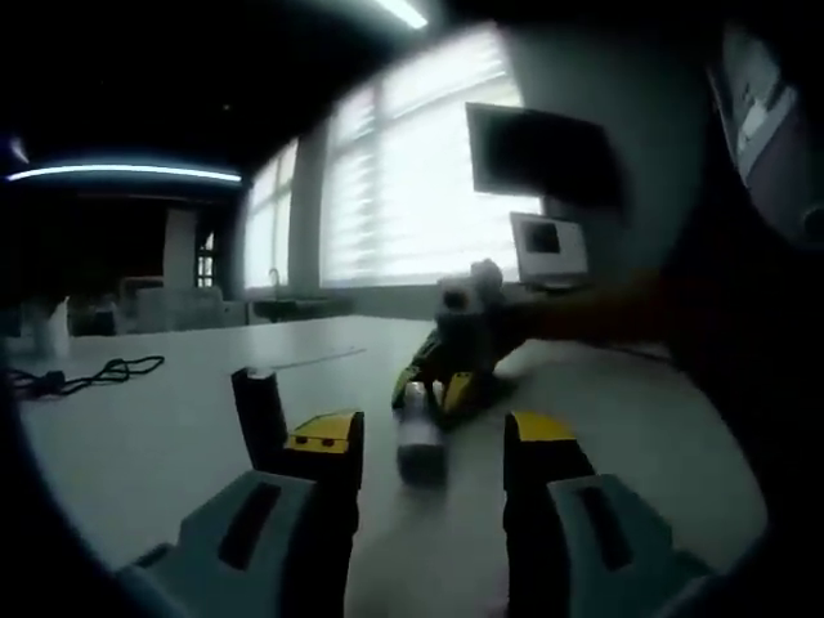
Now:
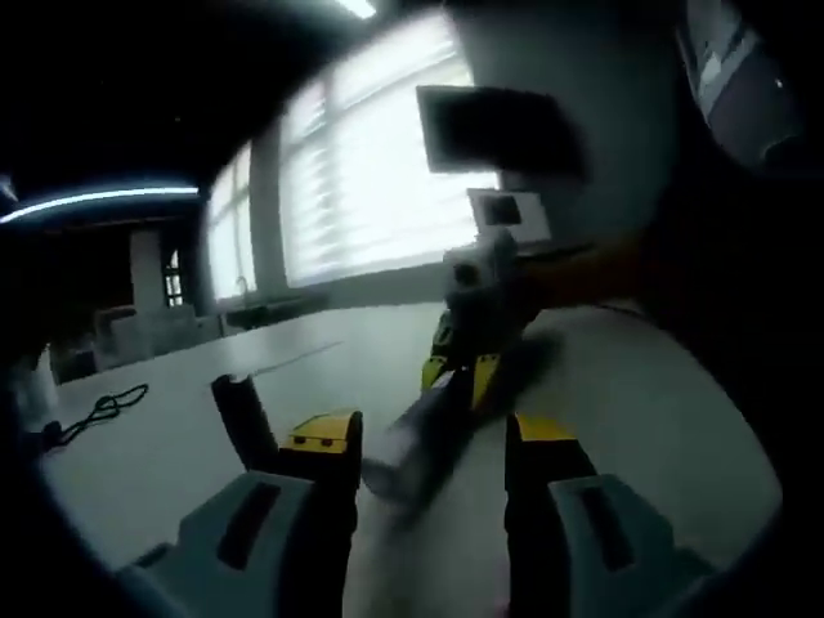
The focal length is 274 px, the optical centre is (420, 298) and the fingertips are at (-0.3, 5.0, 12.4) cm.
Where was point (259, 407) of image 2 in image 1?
[279, 407]
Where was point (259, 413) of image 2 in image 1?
[278, 413]
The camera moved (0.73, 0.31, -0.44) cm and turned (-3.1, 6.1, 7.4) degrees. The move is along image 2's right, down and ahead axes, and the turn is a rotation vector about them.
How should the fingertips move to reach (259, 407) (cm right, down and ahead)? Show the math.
Same point in image 1: (279, 407)
Lens distortion: too large to triangulate
Depth by eye ≈ 13.6 cm
Right of the camera ≈ -9.8 cm
Down from the camera ≈ 6.6 cm
Offset = (right, down, depth) − fingertips = (-9.8, 6.6, 13.6) − (-0.3, 5.0, 12.4) = (-9.5, 1.6, 1.2) cm
Between the fingers? no
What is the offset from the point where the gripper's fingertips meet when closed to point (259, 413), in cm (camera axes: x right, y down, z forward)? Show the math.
Same point in image 1: (278, 413)
Lens distortion: too large to triangulate
Depth by eye ≈ 13.4 cm
Right of the camera ≈ -9.8 cm
Down from the camera ≈ 7.0 cm
Offset = (right, down, depth) − fingertips = (-9.8, 7.0, 13.4) − (-0.3, 5.0, 12.4) = (-9.5, 2.0, 1.0) cm
Between the fingers? no
